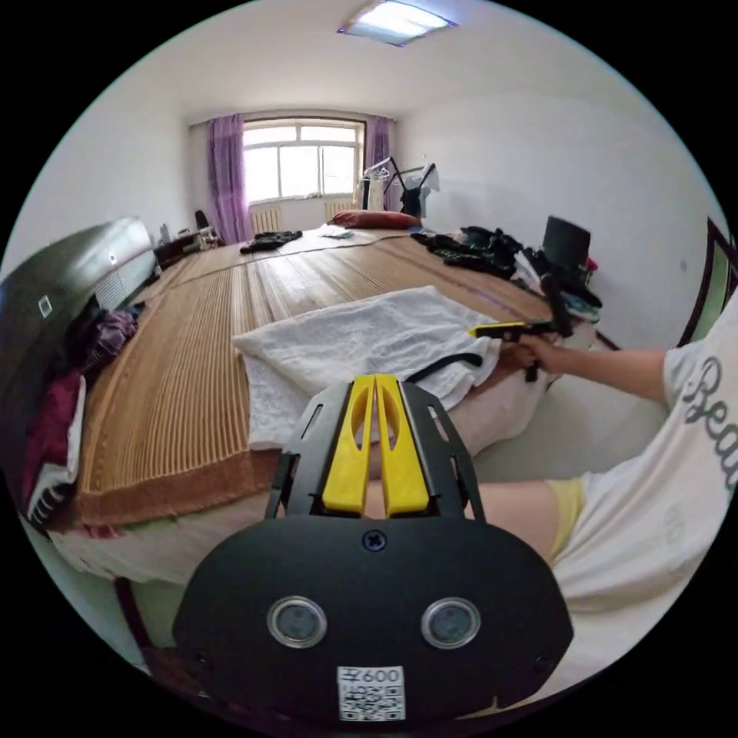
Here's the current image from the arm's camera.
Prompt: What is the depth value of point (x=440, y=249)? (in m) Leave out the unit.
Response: 1.235

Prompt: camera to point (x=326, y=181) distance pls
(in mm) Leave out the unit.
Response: 4068

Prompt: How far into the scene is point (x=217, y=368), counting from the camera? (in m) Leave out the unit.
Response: 0.475

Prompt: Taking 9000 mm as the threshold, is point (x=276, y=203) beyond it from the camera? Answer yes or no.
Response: No.

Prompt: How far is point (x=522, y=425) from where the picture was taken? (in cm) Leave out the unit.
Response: 54.4

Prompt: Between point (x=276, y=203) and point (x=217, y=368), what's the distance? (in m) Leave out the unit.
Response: 5.606

